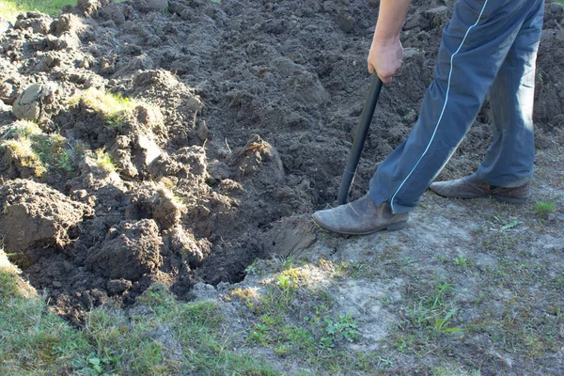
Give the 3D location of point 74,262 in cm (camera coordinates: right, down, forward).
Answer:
(-116, 42, 296)

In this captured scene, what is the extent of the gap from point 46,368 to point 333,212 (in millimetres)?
1707

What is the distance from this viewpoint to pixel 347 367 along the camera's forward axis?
2.36 meters

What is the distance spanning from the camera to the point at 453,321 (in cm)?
263

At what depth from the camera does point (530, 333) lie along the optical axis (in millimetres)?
2559

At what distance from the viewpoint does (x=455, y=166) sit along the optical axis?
13.4 feet

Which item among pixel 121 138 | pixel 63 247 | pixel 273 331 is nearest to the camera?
pixel 273 331

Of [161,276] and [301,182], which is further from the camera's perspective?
[301,182]

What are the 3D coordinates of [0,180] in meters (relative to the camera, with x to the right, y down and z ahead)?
(-1.80, -0.05, 3.40)

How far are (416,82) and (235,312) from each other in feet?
10.3

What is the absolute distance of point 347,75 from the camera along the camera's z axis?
16.5ft

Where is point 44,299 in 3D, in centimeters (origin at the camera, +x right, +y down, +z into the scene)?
(-118, 55, 263)

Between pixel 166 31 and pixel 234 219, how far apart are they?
3.18 m

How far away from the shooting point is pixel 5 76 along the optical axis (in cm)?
447

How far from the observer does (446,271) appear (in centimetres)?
296

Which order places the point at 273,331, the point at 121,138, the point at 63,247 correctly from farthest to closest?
the point at 121,138
the point at 63,247
the point at 273,331

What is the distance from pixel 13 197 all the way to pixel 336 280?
188cm

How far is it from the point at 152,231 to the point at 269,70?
2.47 metres

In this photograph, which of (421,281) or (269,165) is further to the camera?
(269,165)

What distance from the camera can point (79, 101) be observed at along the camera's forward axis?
4.01 m

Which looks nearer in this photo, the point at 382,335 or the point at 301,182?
the point at 382,335

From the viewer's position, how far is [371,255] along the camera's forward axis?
10.0 feet

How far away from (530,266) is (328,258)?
115 cm
